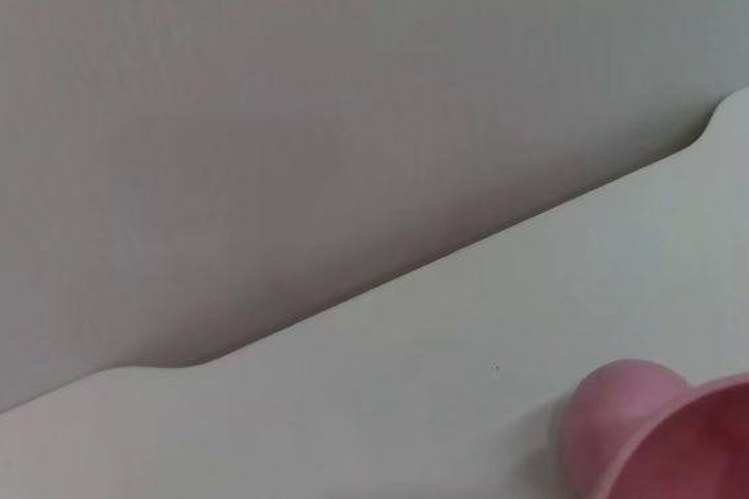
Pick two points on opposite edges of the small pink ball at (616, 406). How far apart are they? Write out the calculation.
Physical size: about 5.7 cm
Edge pixels: (562, 463), (657, 365)
Size in the image = sqrt((657 - 562)^2 + (463 - 365)^2) = 136 px
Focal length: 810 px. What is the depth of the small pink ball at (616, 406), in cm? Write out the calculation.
Distance = focal length * physical size / size in the image = 810 * 5.7 / 136 = 33.9 cm
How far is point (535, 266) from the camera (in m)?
0.447
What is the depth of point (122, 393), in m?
0.422
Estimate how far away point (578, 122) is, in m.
0.470
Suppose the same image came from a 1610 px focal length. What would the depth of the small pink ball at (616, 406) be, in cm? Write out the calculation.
Distance = focal length * physical size / size in the image = 1610 * 5.7 / 136 = 67.5 cm
